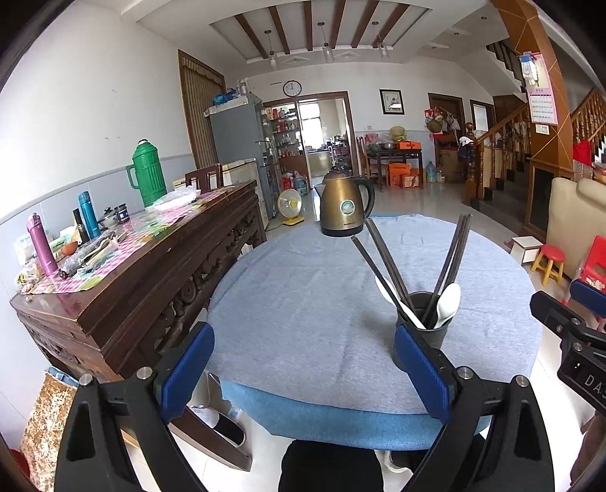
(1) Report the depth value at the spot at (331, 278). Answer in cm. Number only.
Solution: 55.4
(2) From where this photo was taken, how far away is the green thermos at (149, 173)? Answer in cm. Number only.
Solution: 77.6
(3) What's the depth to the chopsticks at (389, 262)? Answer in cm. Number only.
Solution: 28.2
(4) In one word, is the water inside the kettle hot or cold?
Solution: Unknown
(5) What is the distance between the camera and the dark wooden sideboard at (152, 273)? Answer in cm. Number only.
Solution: 36.3
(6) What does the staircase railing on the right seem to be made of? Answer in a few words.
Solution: Brown varnished wood
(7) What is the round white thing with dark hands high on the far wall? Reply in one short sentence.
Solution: It is a wall clock.
